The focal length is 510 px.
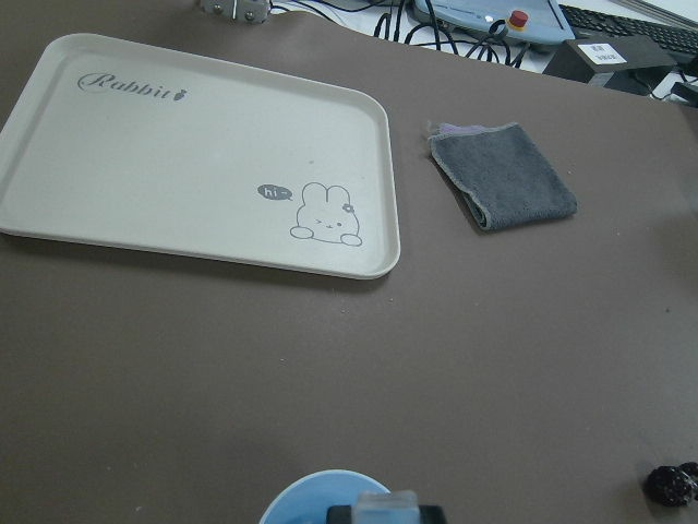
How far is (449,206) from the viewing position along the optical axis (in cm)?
47.1

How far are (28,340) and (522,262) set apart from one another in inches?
15.13

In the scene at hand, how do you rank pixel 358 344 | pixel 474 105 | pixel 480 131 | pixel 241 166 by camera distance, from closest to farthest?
pixel 358 344 < pixel 241 166 < pixel 480 131 < pixel 474 105

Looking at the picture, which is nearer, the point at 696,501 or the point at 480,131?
the point at 696,501

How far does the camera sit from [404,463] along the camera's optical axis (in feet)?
1.073

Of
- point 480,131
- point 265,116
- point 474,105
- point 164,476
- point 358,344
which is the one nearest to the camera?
point 164,476

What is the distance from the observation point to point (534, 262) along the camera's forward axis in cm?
46.1

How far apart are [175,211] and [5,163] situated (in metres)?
0.122

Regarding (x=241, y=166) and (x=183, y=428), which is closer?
(x=183, y=428)

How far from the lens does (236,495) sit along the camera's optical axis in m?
0.291

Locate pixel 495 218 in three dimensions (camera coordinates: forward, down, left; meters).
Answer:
(0.460, -0.042, -0.132)

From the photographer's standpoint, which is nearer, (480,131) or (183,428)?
(183,428)

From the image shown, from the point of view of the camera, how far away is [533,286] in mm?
444

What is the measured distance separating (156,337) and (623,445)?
1.133 ft

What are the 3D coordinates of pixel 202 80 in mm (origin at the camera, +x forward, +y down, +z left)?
(472, -172, 137)

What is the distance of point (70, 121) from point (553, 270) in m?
0.429

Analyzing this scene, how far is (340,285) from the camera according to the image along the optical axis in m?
0.389

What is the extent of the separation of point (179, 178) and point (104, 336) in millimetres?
142

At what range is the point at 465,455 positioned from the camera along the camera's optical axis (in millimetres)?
341

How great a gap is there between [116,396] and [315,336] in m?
0.132

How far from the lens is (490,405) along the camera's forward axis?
0.367 m

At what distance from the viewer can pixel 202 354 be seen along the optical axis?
331 millimetres

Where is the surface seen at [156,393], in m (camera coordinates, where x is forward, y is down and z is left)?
(0.310, 0.078, 0.118)
